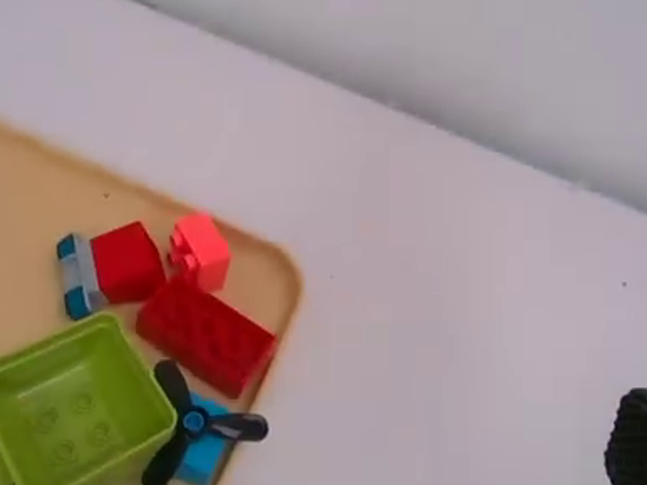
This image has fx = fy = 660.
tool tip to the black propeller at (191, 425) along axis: 14.8 centimetres
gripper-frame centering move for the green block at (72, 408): left by 9.9 centimetres, down by 14.0 centimetres
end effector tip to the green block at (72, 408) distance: 22.6 centimetres
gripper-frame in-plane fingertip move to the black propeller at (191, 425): left by 4.8 centimetres, down by 15.1 centimetres
